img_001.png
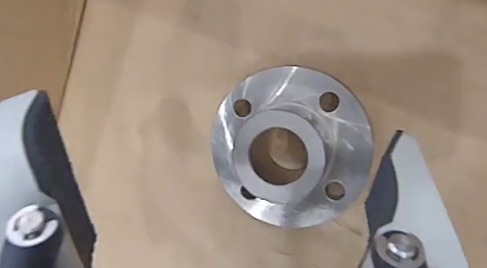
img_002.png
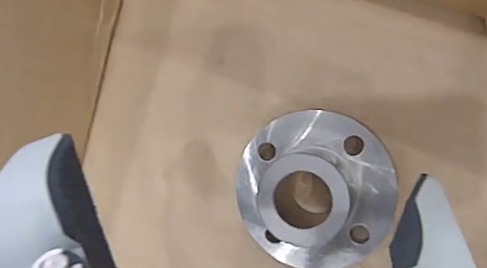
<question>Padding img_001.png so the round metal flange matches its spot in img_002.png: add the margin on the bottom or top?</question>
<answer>top</answer>
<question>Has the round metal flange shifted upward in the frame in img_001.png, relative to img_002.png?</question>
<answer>yes</answer>
